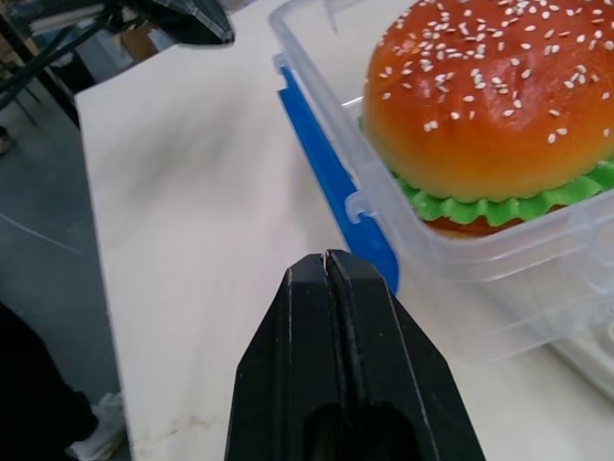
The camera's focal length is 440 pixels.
> Now determine: the spot at pixel (120,177) or the spot at pixel (123,228), which is farther from the camera? Reply in plain English.
The spot at pixel (120,177) is deeper.
> Which is further into the scene, the spot at pixel (307,343) or the spot at pixel (400,174)? Reply in plain English.
The spot at pixel (400,174) is further away.
> nearer the camera? the spot at pixel (421,211) or the spot at pixel (243,257)
Reply in plain English.
Looks like the spot at pixel (421,211).
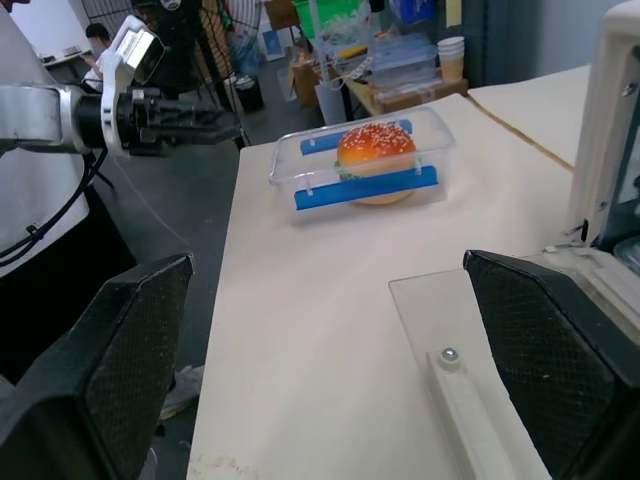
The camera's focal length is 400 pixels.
> Now determine: the spot at pixel (132,432) or the spot at pixel (392,398), which is farther from the camera? Reply in plain English.
The spot at pixel (392,398) is deeper.
> Which is further into the scene, the spot at pixel (617,268) or the spot at pixel (31,121)? Reply in plain English.
The spot at pixel (31,121) is further away.
> nearer the camera? the spot at pixel (558,464) or the spot at pixel (415,376)
Reply in plain English.
Looks like the spot at pixel (558,464).
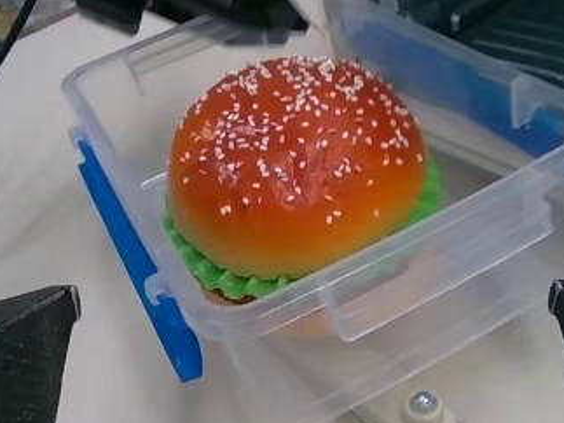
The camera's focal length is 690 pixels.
> Now determine: the spot at pixel (288,292) or the spot at pixel (327,100), which is farther from the camera? Reply in plain English.
The spot at pixel (327,100) is deeper.
> Which is further into the scene, the spot at pixel (46,196) or the spot at pixel (222,277)? Reply in plain English.
The spot at pixel (46,196) is further away.
> nearer the camera? the spot at pixel (493,107) or the spot at pixel (86,261)
Reply in plain English.
Looks like the spot at pixel (493,107).
